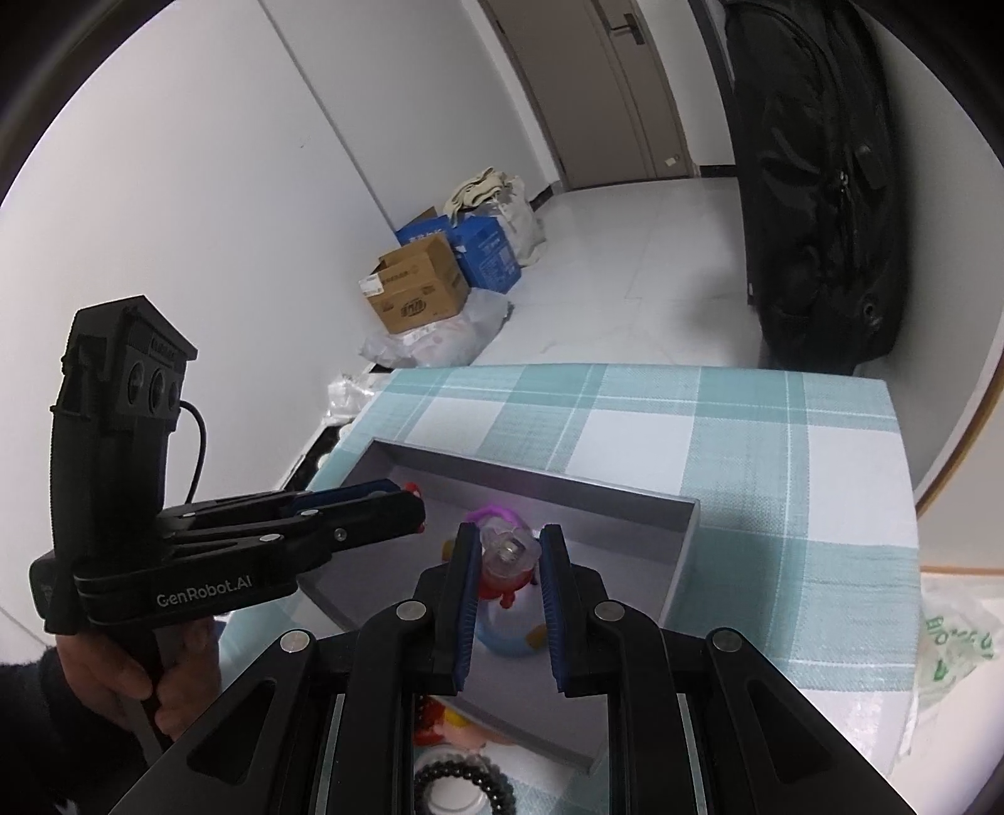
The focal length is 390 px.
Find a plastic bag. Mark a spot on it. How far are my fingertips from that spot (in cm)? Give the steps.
Where the fingertips would meet: pixel (513, 542), depth ≈ 12.9 cm
Plastic bag: pixel (455, 340), depth ≈ 106.2 cm
Ahead = object depth - fingertip depth = 106.2 - 12.9 = 93.3 cm
Right of the fingertips ≈ -15.6 cm
Down from the fingertips ≈ -30.4 cm
Straight-line distance = √(ahead² + right² + down²) = √(93.3² + (-15.6)² + (-30.4)²) = 99.4 cm
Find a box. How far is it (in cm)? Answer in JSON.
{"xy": [416, 287], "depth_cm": 104.1}
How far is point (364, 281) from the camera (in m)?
1.037
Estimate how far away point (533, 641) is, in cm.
15.8
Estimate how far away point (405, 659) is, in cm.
6.5
